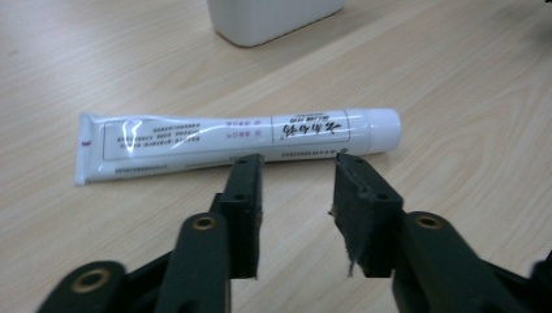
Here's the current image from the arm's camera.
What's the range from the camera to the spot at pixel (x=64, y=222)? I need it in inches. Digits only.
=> 6.2
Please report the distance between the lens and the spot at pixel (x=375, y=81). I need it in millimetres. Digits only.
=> 237
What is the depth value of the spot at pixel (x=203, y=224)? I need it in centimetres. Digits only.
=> 7.3
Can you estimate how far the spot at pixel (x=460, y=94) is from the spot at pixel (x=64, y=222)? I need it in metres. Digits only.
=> 0.290
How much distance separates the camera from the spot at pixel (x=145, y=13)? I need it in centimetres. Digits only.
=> 31.2
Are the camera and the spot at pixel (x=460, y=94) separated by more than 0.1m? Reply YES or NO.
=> YES.
